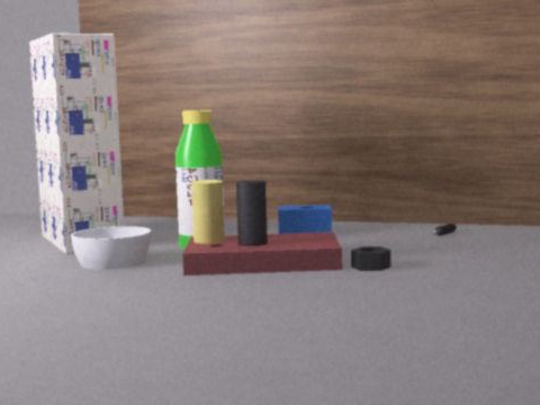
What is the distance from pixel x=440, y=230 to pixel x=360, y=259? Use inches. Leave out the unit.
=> 8.0
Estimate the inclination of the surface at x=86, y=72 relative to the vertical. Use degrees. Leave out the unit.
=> 0
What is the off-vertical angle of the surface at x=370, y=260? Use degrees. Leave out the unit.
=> 0
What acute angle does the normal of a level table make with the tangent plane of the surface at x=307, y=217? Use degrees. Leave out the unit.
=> 0
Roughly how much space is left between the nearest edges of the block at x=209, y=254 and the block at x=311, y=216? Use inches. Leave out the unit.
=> 3.8
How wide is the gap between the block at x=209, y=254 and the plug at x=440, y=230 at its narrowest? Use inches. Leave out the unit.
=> 5.3
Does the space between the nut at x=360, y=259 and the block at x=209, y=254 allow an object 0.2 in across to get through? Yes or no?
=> Yes
